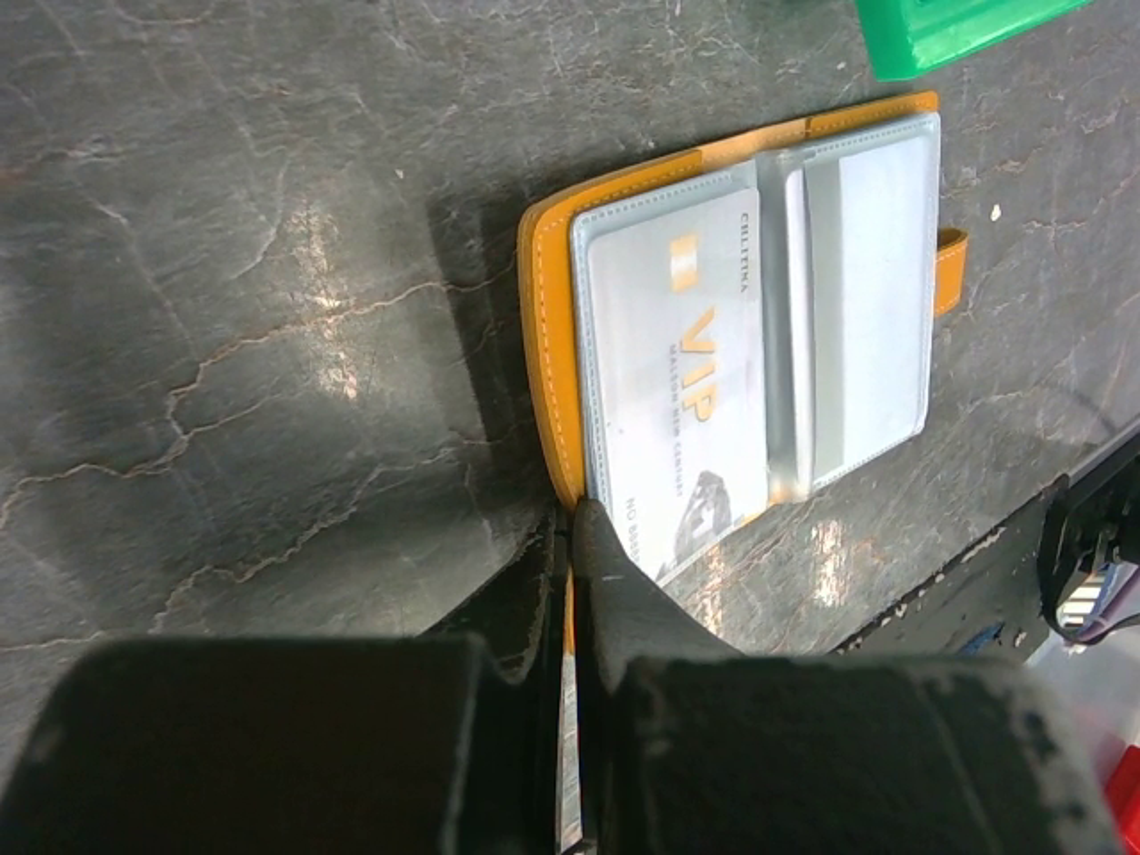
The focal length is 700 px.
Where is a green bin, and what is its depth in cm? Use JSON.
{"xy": [916, 36], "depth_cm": 14.2}
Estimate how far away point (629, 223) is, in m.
0.134
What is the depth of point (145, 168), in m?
0.097
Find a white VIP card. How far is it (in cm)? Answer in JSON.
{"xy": [667, 262], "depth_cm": 14.4}
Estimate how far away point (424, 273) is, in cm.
12.6
